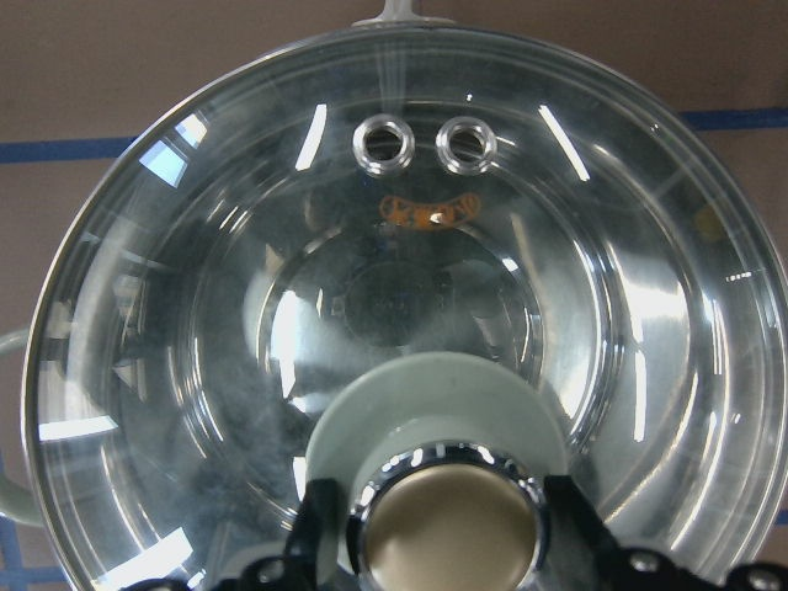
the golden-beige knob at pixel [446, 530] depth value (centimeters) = 12.1
